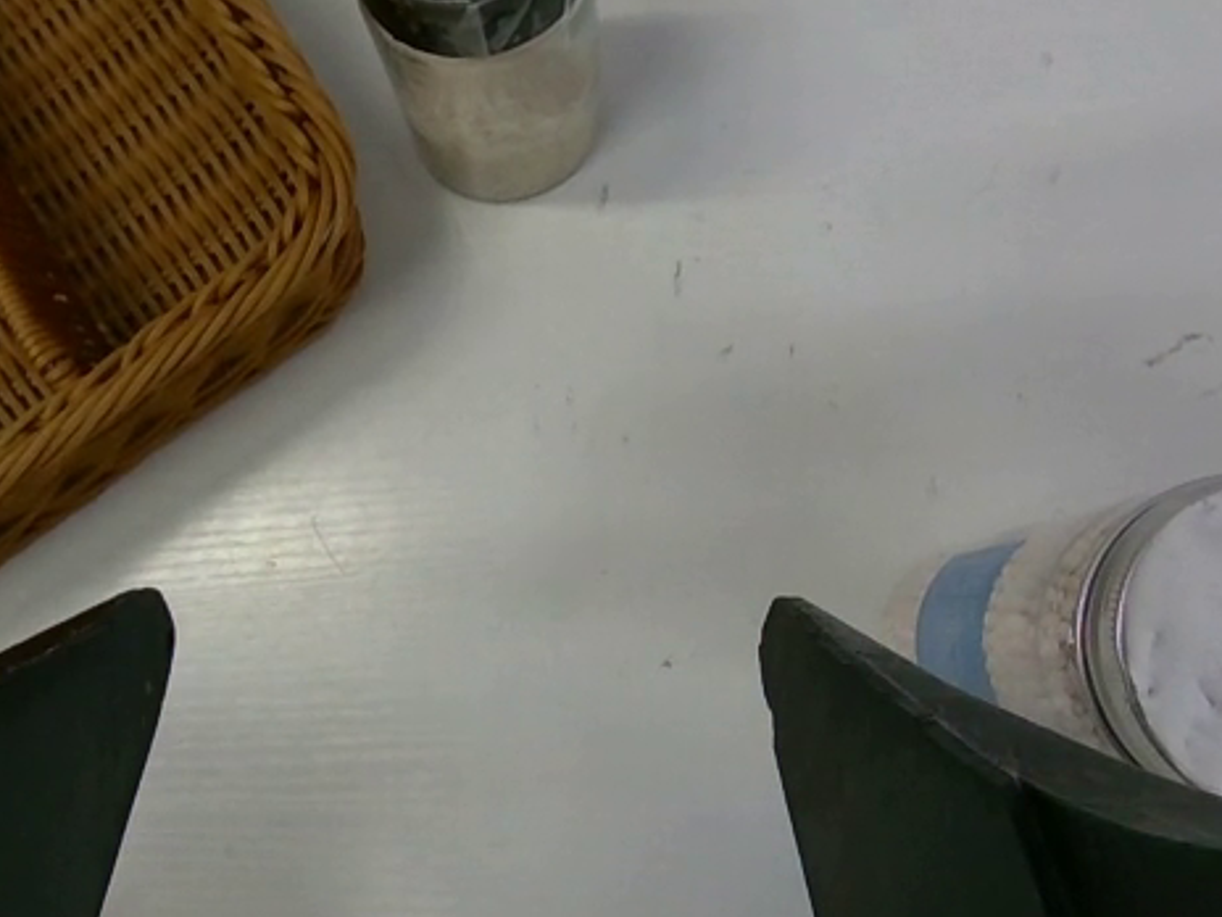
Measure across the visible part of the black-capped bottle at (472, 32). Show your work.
Actual size ≈ 6.0 cm
Endpoints: (372, 32), (596, 32)
Size in pixels = 596 − 372 = 224 px
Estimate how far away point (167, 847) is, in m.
0.33
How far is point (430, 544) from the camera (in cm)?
32.9
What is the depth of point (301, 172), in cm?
28.7
